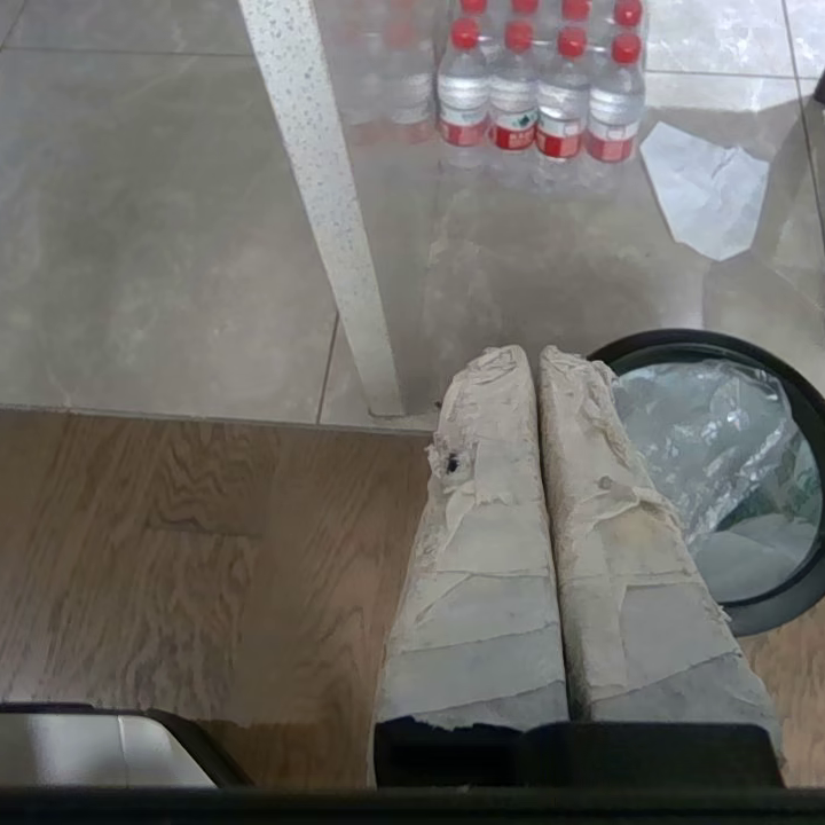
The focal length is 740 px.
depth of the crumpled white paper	40.0 inches
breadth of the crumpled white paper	6.2 inches
